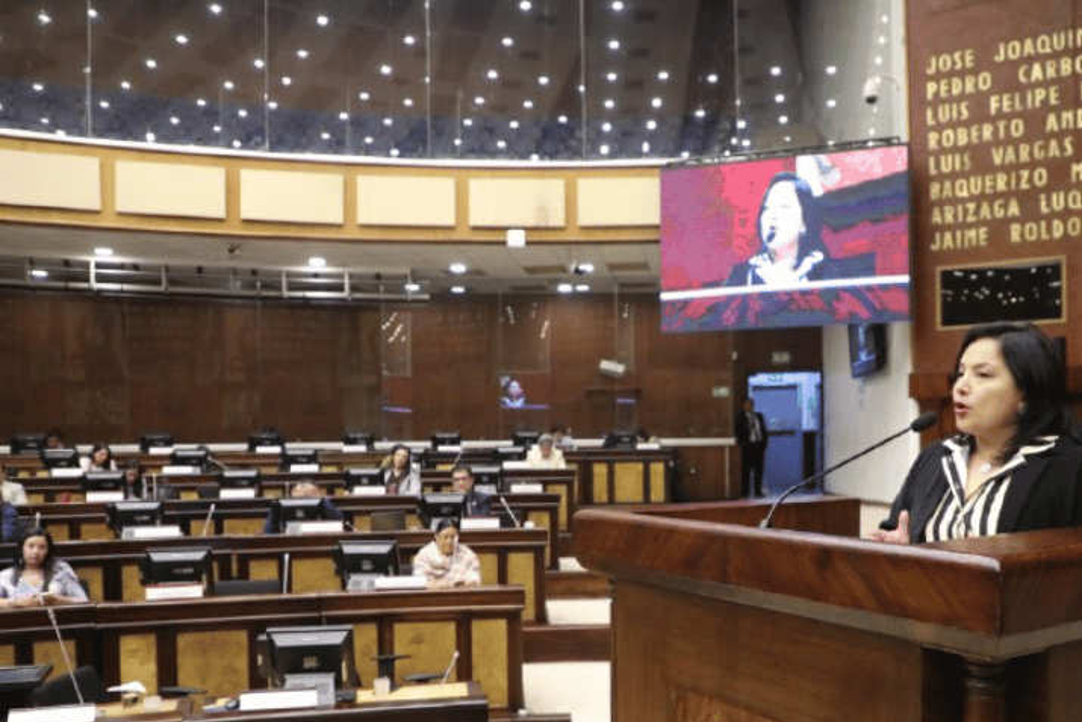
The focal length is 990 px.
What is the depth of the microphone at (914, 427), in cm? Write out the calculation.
Opposite edges: (758, 525), (938, 413)
Physical span across the line of sight ≈ 32.4 cm
Span in the image = √((938 − 758)² + (525 − 413)²) = 212 px
Depth = focal length × physical span / span in the image = 990 × 32.4 / 212 = 151.3 cm
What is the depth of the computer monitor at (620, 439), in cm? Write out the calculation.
Opposite edges: (603, 440), (637, 440)
Physical span across the line of sight ≈ 36.9 cm
Span in the image = 637 − 603 = 34 px
Depth = focal length × physical span / span in the image = 990 × 36.9 / 34 = 1074.4 cm
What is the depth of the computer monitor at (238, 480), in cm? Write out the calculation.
Opposite edges: (218, 478), (259, 479)
Physical span across the line of sight ≈ 33.3 cm
Span in the image = √((259 − 218)² + (479 − 478)²) = 41 px
Depth = focal length × physical span / span in the image = 990 × 33.3 / 41 = 804.1 cm
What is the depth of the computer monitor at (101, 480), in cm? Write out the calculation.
Opposite edges: (82, 482), (125, 481)
Physical span across the line of sight ≈ 34.7 cm
Span in the image = √((125 − 82)² + (482 − 481)²) = 43 px
Depth = focal length × physical span / span in the image = 990 × 34.7 / 43 = 798.9 cm
